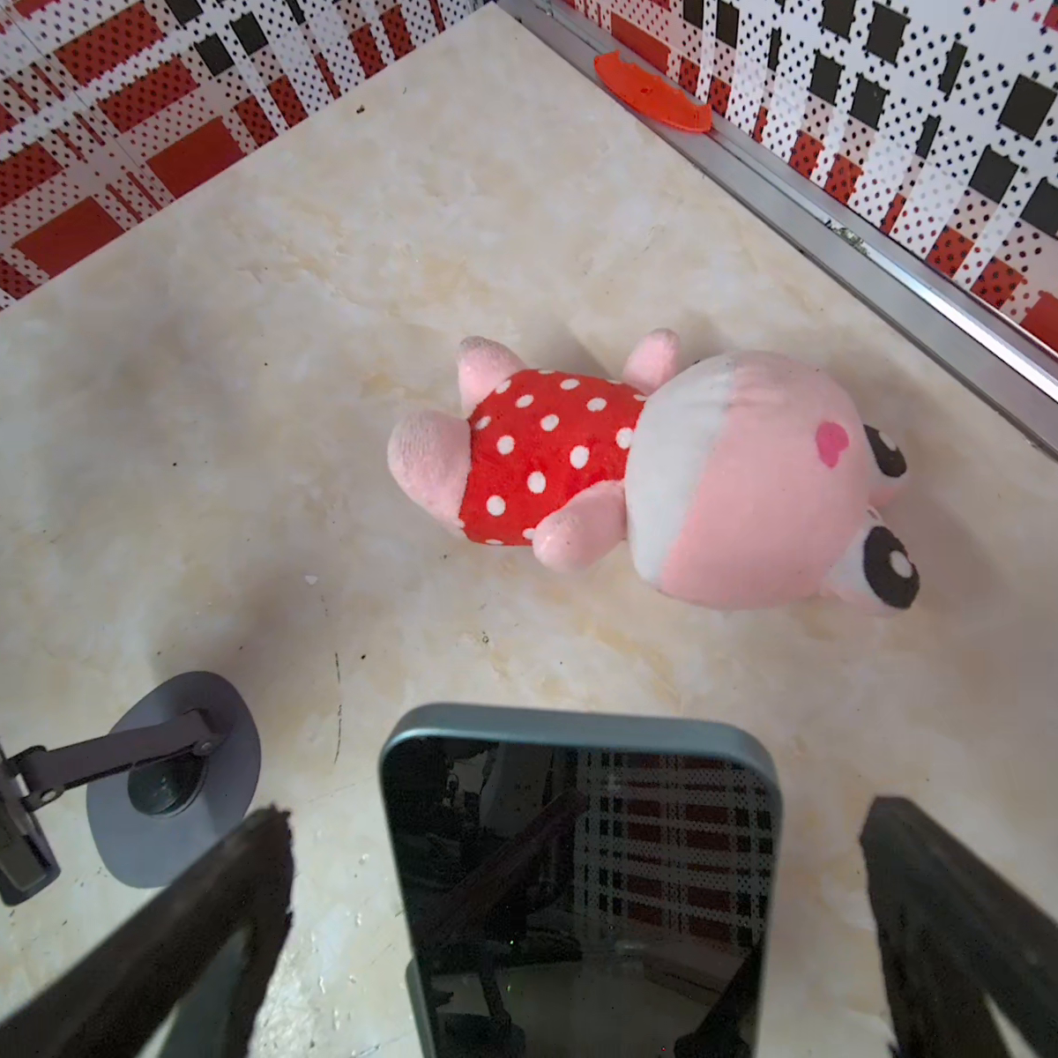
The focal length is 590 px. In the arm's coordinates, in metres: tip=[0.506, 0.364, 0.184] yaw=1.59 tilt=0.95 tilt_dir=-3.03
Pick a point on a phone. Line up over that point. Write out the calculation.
Phone: pixel (581, 831)
Spot straight below the gripper: (581, 853)
Offset right in the picture ≈ 0.000 m
Offset up in the picture ≈ 0.003 m
Picture right, in the arm's axes = (cos(yaw), sin(yaw)) = (cos(1.59), sin(1.59)) = (-0.019, 1.000)
Picture up, in the arm's axes = (-sin(yaw), cos(yaw)) = (-1.000, -0.019)
Move = offset right × picture right + offset up × picture up = 0.000 × (-0.019, 1.000) + 0.003 × (-1.000, -0.019) = (-0.003, 0.000) m
New position = tip + move = (0.506, 0.364) + (-0.003, 0.000) = (0.503, 0.364) m
Length of the move = √((-0.003)² + 0.000²) = 0.003 m
Lined up to begin with (within 0.02 m)? 0.003 < 0.02, so yes
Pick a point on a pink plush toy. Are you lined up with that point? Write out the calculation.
Pink plush toy: pixel (728, 465)
Spot straight below the gripper: (581, 853)
Offset right in the picture ≈ 0.045 m
Offset up in the picture ≈ 0.107 m
Picture right, in the arm's axes = (cos(yaw), sin(yaw)) = (cos(1.59), sin(1.59)) = (-0.019, 1.000)
Picture up, in the arm's axes = (-sin(yaw), cos(yaw)) = (-1.000, -0.019)
Move = offset right × picture right + offset up × picture up = 0.045 × (-0.019, 1.000) + 0.107 × (-1.000, -0.019) = (-0.108, 0.043) m
New position = tip + move = (0.506, 0.364) + (-0.108, 0.043) = (0.398, 0.407) m
Length of the move = √((-0.108)² + 0.043²) = 0.116 m
Lined up (within 0.02 m)? 0.116 ≥ 0.02, so no
